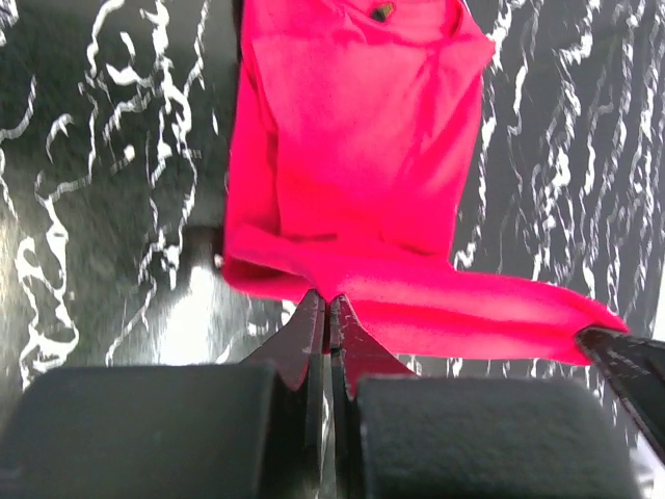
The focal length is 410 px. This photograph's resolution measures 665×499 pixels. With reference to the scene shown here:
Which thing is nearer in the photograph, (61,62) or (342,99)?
(61,62)

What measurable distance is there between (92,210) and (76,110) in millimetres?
60

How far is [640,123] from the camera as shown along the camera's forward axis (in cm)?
52.6

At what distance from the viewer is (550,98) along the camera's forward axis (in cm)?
44.1

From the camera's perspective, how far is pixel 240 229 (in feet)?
0.937

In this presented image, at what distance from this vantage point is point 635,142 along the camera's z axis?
1.717 ft

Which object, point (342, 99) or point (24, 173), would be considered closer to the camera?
point (24, 173)

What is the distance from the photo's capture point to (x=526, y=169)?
1.411 feet

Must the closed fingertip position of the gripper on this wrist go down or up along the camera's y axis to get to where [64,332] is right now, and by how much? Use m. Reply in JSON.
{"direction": "down", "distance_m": 0.029}

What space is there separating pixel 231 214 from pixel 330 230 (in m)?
0.075

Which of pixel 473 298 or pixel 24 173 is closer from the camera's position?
pixel 473 298

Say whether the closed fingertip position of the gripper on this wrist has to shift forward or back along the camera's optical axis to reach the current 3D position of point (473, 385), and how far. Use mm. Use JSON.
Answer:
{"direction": "back", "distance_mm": 115}

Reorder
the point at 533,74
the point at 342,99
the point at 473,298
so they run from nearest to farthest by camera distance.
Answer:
the point at 473,298
the point at 342,99
the point at 533,74

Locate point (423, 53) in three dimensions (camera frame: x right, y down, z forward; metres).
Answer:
(0.077, -0.171, 0.345)

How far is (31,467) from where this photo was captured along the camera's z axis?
2.9 cm

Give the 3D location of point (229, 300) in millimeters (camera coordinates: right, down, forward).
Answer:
(-76, 34, 293)

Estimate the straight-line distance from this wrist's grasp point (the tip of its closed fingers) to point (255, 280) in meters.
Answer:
0.149

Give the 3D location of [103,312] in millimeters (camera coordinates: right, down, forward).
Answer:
(-147, 38, 257)

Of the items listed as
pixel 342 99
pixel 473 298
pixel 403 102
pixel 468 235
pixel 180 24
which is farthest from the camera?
pixel 468 235

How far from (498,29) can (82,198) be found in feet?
1.308

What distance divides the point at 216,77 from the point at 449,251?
0.239 metres

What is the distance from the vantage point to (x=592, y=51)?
0.470 meters

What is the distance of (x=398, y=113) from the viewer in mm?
335

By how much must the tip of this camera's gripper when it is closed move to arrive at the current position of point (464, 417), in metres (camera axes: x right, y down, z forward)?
(0.013, -0.006, -0.115)

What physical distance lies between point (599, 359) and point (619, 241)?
37.2cm

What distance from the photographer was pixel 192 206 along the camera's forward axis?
0.277 metres
